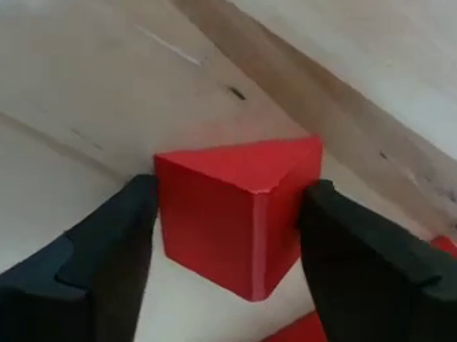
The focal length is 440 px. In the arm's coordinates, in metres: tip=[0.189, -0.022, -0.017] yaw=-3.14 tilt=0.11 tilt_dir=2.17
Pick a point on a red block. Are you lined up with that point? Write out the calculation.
Red block: at (240, 214)
Spot straight below the gripper: (232, 200)
Gap right in the image ≈ -0.002 m
Gap up in the image ≈ 0.011 m (as if seen from straight overhead; perspective puts the point's pixel below the landing spot)
Image right, in the arm's axes = (cos(yaw), sin(yaw)) = (cos(-3.14), sin(-3.14)) = (-1.000, -0.002)
Image up, in the arm's axes = (-sin(yaw), cos(yaw)) = (0.002, -1.000)
Move = gap right × image right + gap up × image up = -0.002 × (-1.000, -0.002) + 0.011 × (0.002, -1.000) = (0.002, -0.011) m
Target = tip + move = (0.189, -0.022) + (0.002, -0.011) = (0.191, -0.033) m
Distance to move = √(0.002² + (-0.011)²) = 0.011 m
Lined up (within 0.02 m)? 0.011 < 0.02, so yes
